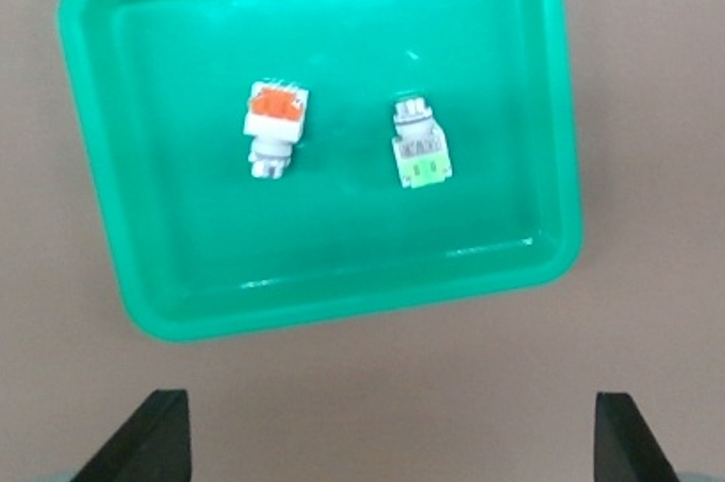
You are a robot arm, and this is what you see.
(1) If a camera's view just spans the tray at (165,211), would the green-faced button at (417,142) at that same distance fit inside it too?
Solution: yes
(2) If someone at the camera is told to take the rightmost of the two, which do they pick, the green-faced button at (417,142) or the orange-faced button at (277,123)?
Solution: the green-faced button
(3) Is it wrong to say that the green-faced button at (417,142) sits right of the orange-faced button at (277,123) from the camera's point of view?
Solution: no
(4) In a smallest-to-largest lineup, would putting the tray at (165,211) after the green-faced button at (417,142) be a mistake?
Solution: no
